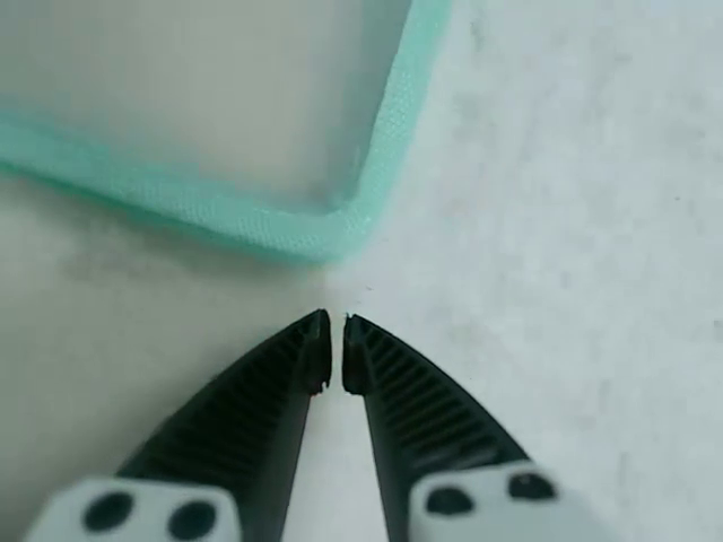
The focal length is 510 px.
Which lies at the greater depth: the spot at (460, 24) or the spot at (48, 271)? the spot at (460, 24)
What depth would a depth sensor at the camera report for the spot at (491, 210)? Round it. 18 centimeters
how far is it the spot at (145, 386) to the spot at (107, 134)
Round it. 8 centimeters
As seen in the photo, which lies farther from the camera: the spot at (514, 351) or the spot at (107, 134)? the spot at (514, 351)
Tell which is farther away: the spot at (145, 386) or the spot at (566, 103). the spot at (566, 103)
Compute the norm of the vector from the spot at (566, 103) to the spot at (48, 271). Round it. 18 centimeters
